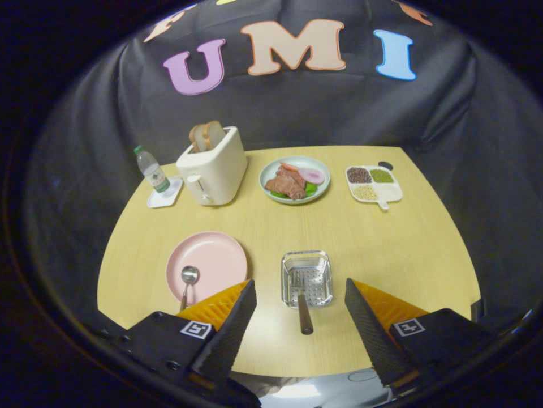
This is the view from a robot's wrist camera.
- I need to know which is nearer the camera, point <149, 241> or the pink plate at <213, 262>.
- The pink plate at <213, 262>, I think.
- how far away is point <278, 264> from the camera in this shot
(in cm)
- Around 38.5 cm.
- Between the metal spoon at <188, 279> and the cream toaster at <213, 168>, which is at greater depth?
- The cream toaster sits farther back.
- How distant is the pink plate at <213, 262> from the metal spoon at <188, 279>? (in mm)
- Around 81 mm.
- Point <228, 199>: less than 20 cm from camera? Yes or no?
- no
